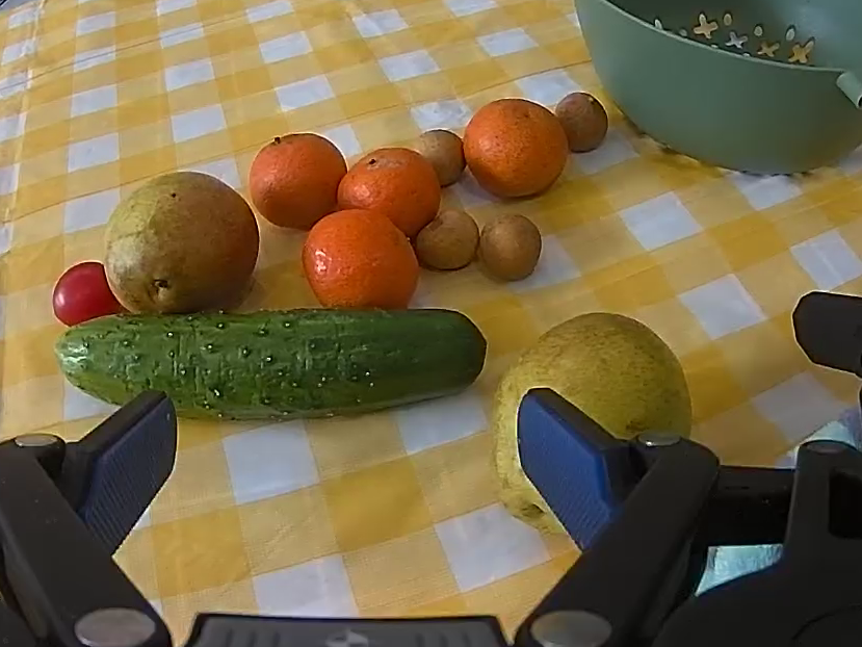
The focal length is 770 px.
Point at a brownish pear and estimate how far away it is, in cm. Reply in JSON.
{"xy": [184, 241], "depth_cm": 27.9}
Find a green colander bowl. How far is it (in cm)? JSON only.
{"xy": [747, 24], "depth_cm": 41.5}
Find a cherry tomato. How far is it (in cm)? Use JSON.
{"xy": [85, 292], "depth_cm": 31.1}
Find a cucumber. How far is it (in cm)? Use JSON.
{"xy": [275, 362], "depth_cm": 25.5}
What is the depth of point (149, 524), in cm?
25.1
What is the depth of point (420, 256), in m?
0.316
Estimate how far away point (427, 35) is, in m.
0.460
